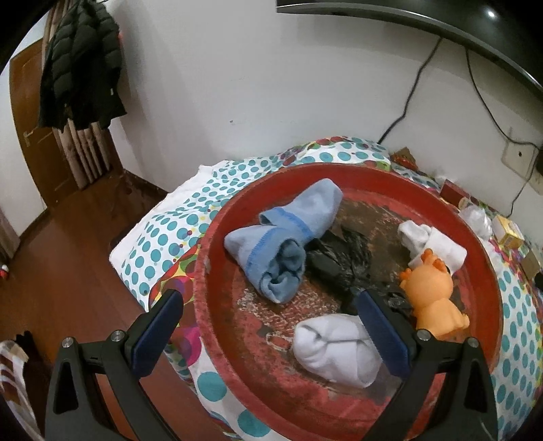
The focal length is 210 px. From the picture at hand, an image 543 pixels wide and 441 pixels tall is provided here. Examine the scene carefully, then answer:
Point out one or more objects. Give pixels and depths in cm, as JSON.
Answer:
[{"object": "white sock roll", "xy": [334, 349], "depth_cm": 10.3}, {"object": "round red tray", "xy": [356, 171], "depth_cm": 27.7}, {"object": "orange toy animal", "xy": [433, 294], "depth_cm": 12.1}, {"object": "rolled blue sock", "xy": [285, 234], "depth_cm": 15.5}, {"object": "crumpled black bag", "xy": [339, 261], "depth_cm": 16.1}]

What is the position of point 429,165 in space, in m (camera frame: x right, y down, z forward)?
(0.347, -0.141, 0.343)

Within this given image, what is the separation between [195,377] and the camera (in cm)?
12.4

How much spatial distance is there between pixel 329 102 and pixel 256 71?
0.725 feet

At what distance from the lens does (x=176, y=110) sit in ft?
2.311

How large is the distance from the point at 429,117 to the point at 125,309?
1.300 meters

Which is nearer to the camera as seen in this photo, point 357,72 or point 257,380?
point 257,380

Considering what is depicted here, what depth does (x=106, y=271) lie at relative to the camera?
93.8 cm

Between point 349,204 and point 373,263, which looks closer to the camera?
point 373,263

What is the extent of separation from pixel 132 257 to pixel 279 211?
0.340m

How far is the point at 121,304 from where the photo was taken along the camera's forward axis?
806mm

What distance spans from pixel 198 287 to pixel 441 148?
48.9 cm

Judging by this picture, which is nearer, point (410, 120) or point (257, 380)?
point (257, 380)

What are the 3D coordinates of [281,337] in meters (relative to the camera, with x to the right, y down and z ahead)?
(0.009, 0.084, 0.149)

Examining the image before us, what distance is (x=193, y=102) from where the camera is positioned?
630 millimetres

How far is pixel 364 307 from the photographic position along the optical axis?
93 millimetres

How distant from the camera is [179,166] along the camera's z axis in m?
0.953

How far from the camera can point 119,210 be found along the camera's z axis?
4.234 ft
